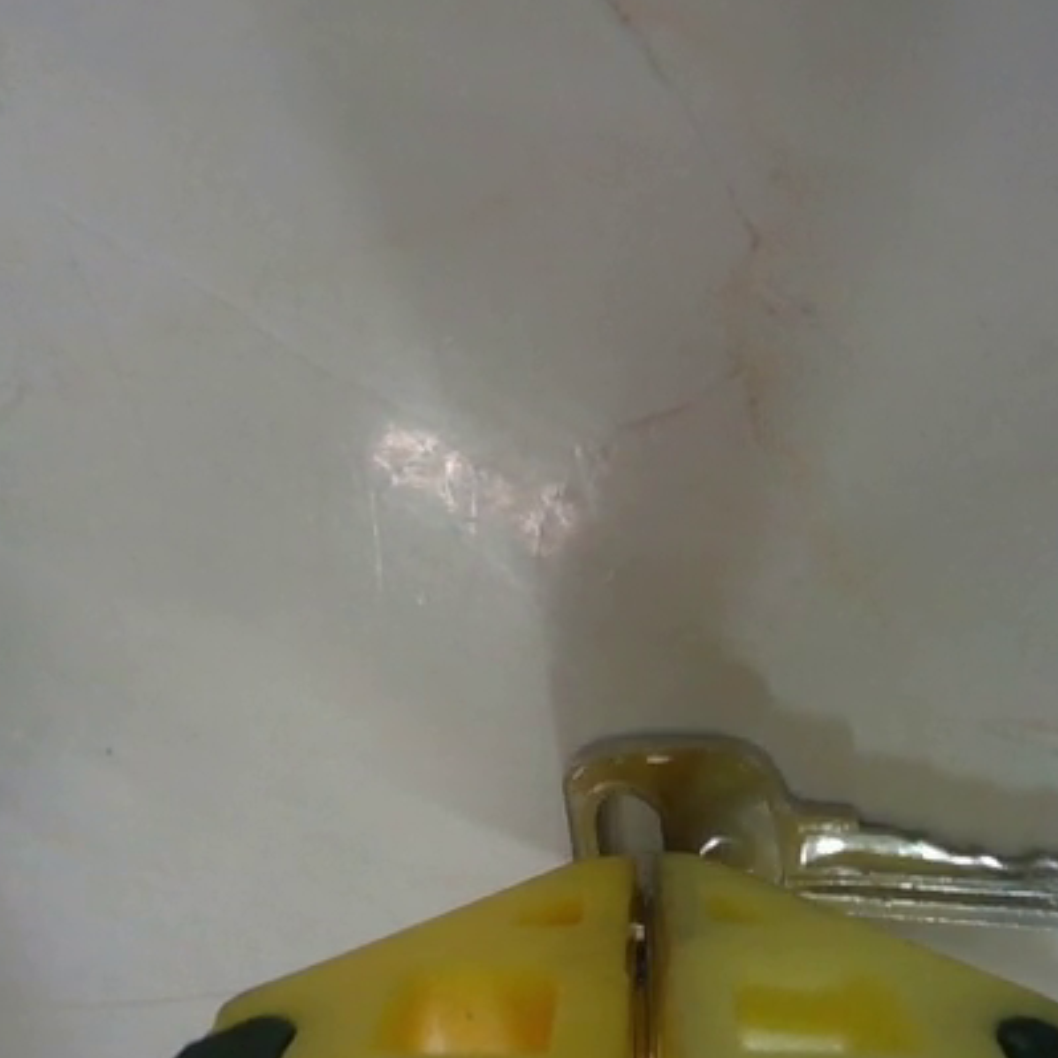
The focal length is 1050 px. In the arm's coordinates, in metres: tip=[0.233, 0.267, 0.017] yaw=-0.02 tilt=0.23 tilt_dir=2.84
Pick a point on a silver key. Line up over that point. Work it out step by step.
Silver key: at (929, 873)
Going straight down, the gripper lands at: (658, 869)
Offset right in the image ≈ 0.024 m
Offset up in the image ≈ 0.005 m
Image right, in the arm's axes = (cos(yaw), sin(yaw)) = (cos(-0.02), sin(-0.02)) = (1.000, -0.020)
Image up, in the arm's axes = (-sin(yaw), cos(yaw)) = (0.020, 1.000)
Move = offset right × image right + offset up × image up = 0.024 × (1.000, -0.020) + 0.005 × (0.020, 1.000) = (0.024, 0.005) m
Goal = tip + move = (0.233, 0.267) + (0.024, 0.005) = (0.257, 0.272) m
Distance to move = √(0.024² + 0.005²) = 0.025 m
Lined up before the move (within 0.02 m)? 0.025 ≥ 0.02, so no
